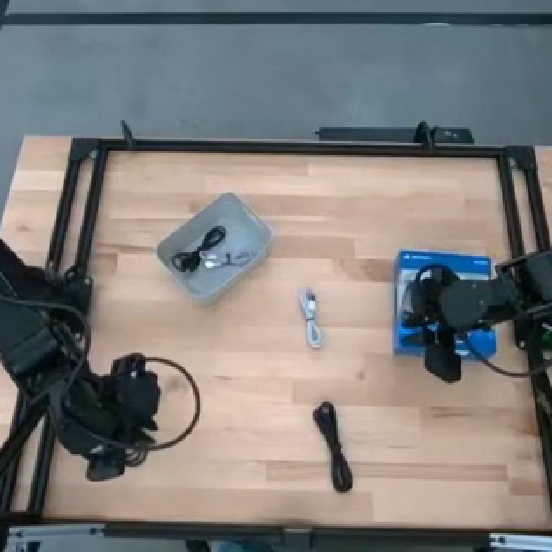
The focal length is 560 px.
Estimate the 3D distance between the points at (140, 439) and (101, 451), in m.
0.070
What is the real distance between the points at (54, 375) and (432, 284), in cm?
52.3
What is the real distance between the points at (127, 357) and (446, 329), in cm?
48.0
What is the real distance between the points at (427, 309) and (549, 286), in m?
0.162
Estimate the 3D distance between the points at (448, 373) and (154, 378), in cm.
41.4
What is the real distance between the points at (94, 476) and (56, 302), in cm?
31.7
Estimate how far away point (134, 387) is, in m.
0.754
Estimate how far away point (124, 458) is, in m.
0.731
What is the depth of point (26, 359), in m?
0.662
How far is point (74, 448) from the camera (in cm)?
65.2
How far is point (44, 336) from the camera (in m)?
0.670
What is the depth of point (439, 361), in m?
0.787
